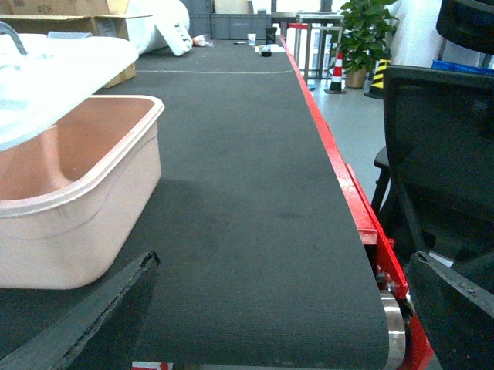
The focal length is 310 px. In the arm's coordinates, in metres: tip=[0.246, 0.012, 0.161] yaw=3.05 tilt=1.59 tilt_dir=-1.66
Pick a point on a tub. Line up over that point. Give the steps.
Tub: at (78, 208)
Going straight down, the gripper lands: below the image
Error right in the image ~ -0.176 m
Error up in the image ~ 0.168 m
Image right, in the arm's axes = (cos(yaw), sin(yaw)) = (cos(3.05), sin(3.05)) = (-0.996, 0.091)
Image up, in the arm's axes = (-sin(yaw), cos(yaw)) = (-0.091, -0.996)
Move = error right * image right + error up * image up = -0.176 * (-0.996, 0.091) + 0.168 * (-0.091, -0.996) = (0.160, -0.183) m
Goal = tip + move = (0.246, 0.012) + (0.160, -0.183) = (0.406, -0.171) m
Length of the move = sqrt(0.160**2 + (-0.183)**2) = 0.243 m
Lined up already (within 0.02 m)? 0.243 >= 0.02, so no
